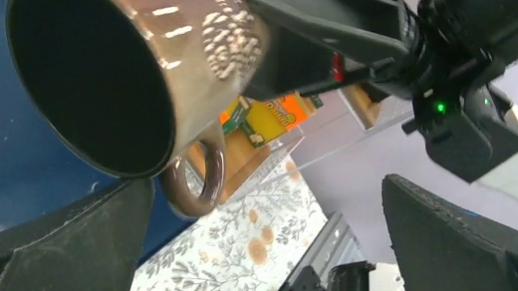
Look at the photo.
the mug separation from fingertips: 5.8 centimetres
